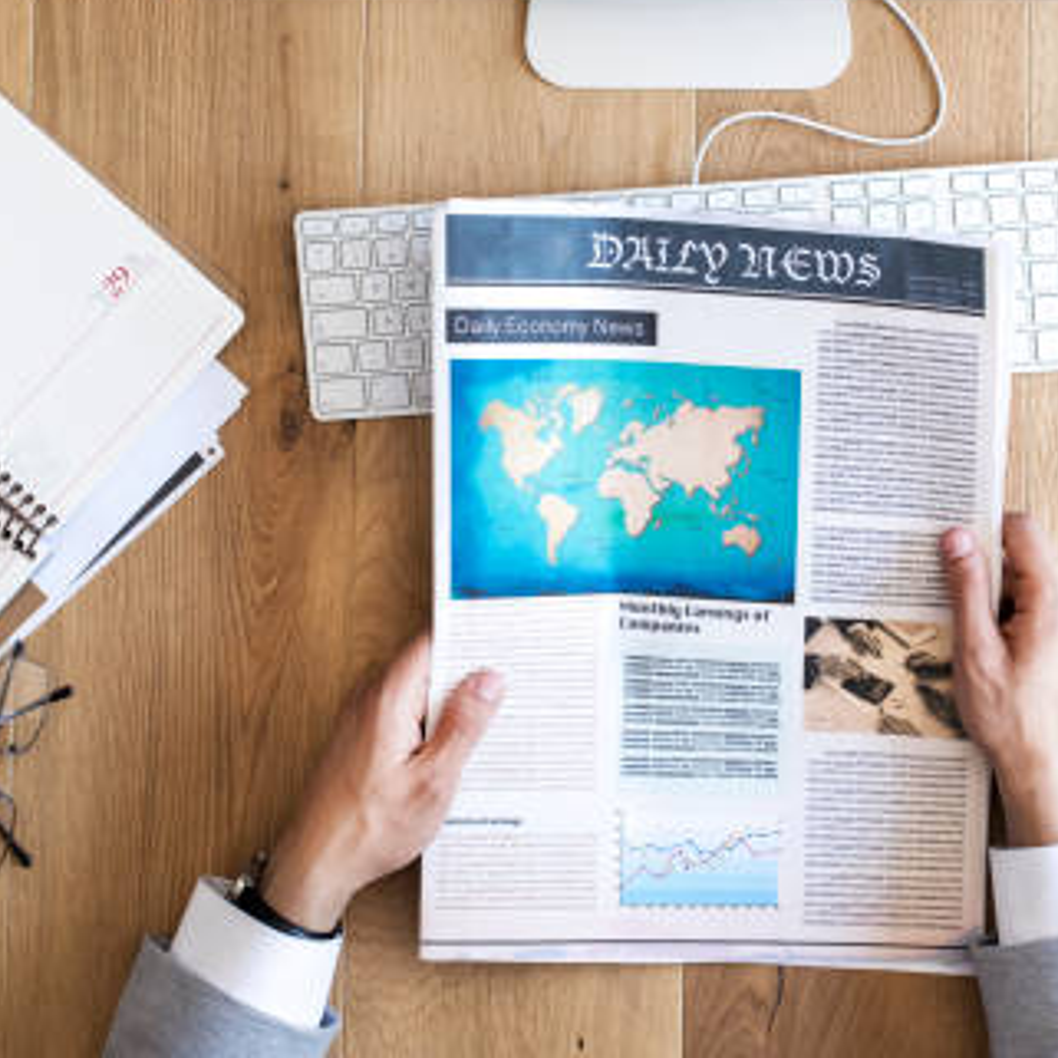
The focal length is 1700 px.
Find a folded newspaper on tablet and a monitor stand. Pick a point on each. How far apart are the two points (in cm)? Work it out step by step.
Folded newspaper on tablet: pixel (706, 588), depth ≈ 91.0 cm
Monitor stand: pixel (687, 24), depth ≈ 93.6 cm
Gap across the image ≈ 30.8 cm
Depth gap = 93.6 − 91.0 = 2.6 cm
Total distance = √(gap across the image² + depth gap²) = √(30.8² + 2.6²) = 30.9 cm
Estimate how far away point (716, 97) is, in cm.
94.3
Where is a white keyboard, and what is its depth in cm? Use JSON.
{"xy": [934, 199], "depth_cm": 93.2}
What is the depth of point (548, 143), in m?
0.942
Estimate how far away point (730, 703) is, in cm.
90.9
